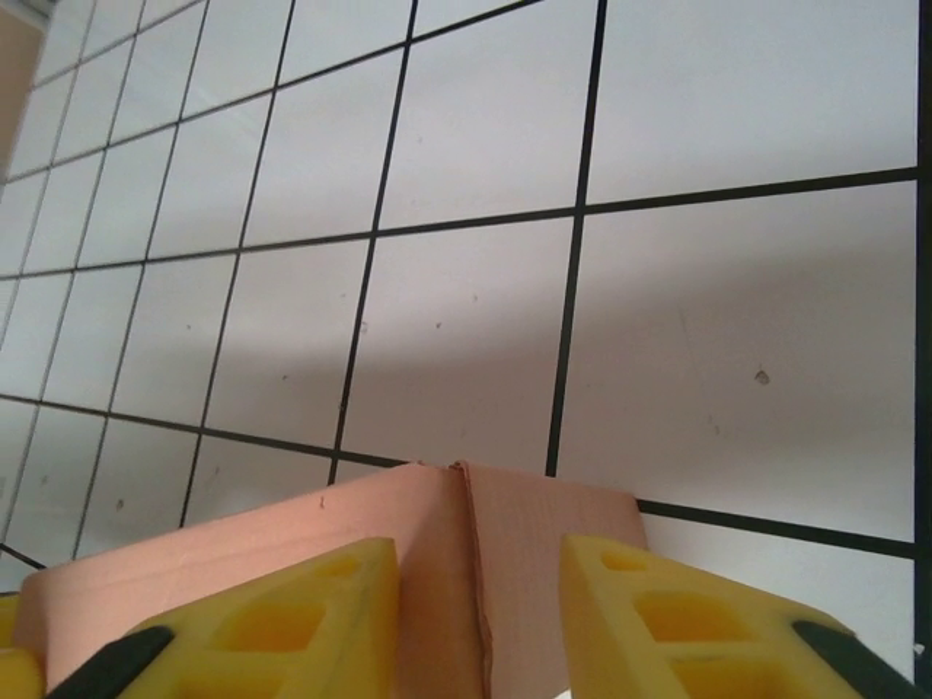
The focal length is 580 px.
Input: What is the depth value of the cardboard @ (x=476, y=530)? Round it.
Output: 9 cm.
